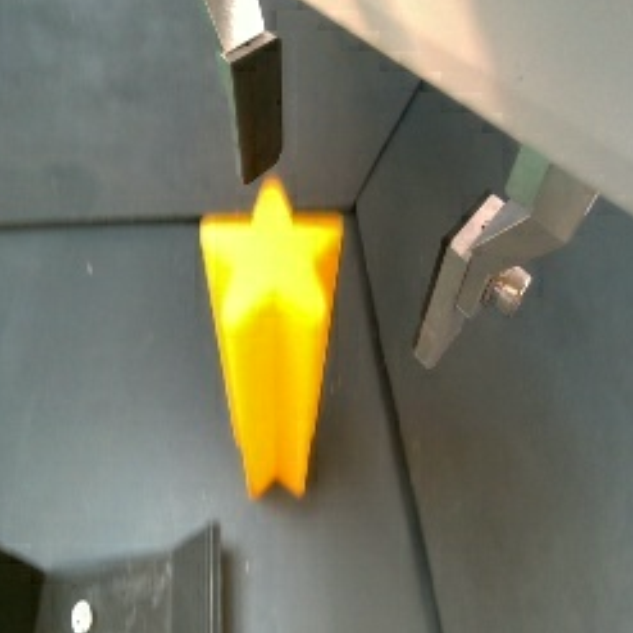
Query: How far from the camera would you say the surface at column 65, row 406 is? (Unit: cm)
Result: About 27.1 cm.
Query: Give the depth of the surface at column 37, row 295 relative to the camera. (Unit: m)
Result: About 0.308 m.
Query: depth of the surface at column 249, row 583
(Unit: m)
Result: About 0.233 m.
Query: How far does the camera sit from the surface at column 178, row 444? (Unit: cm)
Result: About 26.6 cm.
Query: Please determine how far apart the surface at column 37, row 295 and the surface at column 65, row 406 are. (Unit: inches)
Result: About 3.3 in.
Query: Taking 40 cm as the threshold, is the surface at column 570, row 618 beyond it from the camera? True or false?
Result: False.
